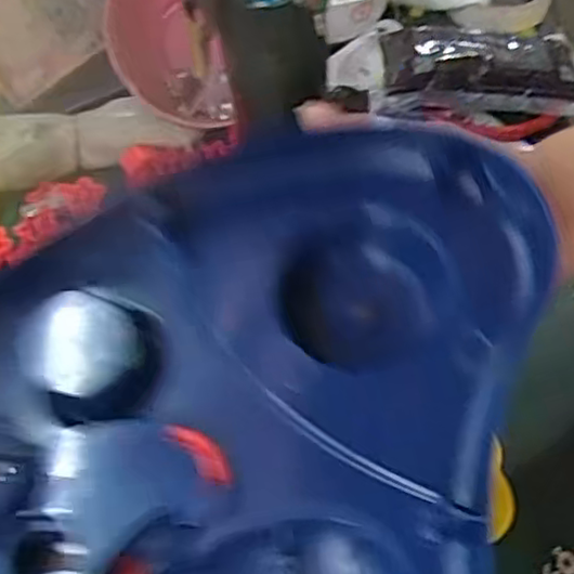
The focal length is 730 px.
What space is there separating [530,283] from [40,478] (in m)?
0.158

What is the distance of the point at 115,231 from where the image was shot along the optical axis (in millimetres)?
245

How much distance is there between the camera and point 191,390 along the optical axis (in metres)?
0.228

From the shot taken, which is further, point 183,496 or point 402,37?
point 402,37

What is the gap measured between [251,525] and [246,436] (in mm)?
26

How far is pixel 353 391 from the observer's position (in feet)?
0.709

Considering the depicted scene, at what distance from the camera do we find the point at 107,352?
21.5 centimetres

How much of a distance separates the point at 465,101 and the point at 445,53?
34mm

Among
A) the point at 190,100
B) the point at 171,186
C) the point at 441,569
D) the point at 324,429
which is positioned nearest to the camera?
the point at 441,569

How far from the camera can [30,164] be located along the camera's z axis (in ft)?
1.455

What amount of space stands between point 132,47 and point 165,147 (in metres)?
0.065

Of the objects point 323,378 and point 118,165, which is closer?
point 323,378

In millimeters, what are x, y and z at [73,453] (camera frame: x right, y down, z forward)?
(-64, 50, 219)

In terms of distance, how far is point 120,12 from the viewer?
1.479 ft

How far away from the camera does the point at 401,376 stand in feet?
0.708

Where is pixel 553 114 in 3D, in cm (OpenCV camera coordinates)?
(18.0, -11.6, 48.3)

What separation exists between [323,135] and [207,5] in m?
0.060

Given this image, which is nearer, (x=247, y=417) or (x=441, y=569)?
(x=441, y=569)

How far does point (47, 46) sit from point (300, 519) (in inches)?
16.71

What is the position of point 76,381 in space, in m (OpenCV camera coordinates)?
(-0.061, 0.028, 0.213)

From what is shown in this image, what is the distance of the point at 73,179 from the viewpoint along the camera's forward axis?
46.5cm

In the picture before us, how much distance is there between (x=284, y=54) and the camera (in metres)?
0.262

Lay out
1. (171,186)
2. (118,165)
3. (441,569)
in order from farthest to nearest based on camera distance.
(118,165), (171,186), (441,569)
